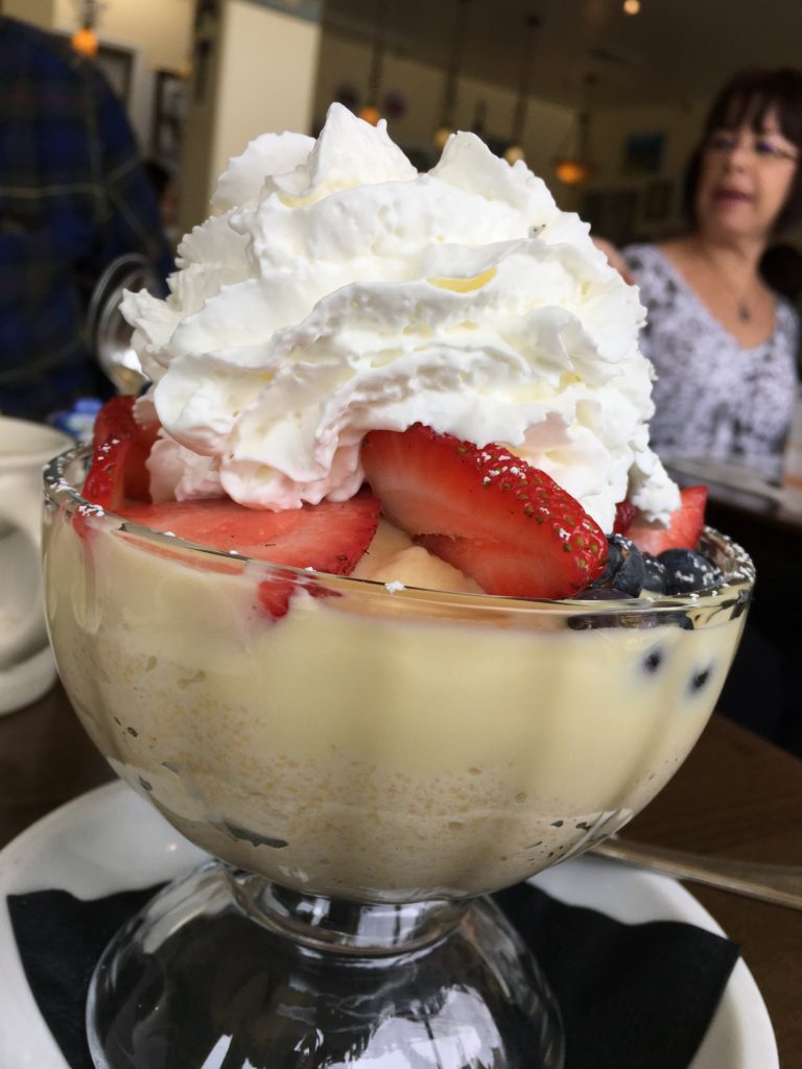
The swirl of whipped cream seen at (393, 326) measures 0.091 m across.
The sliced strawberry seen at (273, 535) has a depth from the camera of 0.245 m.
